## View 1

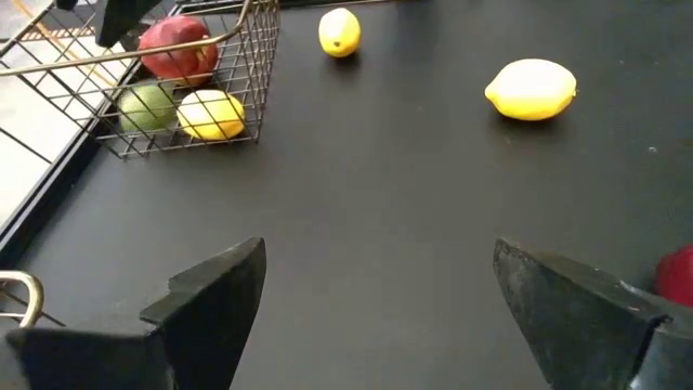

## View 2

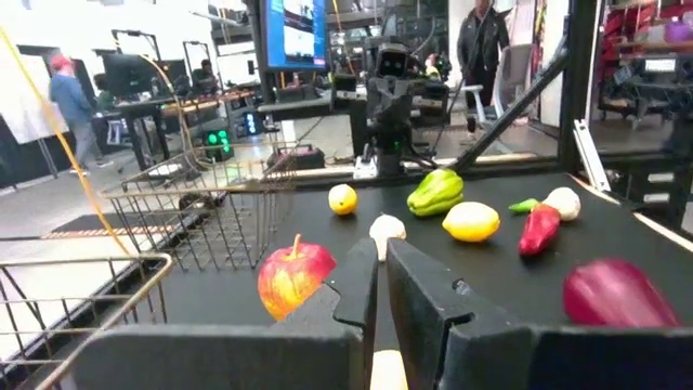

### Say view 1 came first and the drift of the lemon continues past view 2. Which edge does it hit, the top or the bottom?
the bottom

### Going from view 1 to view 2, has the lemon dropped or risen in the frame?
dropped

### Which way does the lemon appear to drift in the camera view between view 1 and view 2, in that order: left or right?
right

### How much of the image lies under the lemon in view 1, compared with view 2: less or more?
more

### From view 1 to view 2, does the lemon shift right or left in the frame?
right

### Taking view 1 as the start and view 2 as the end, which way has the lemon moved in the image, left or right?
right

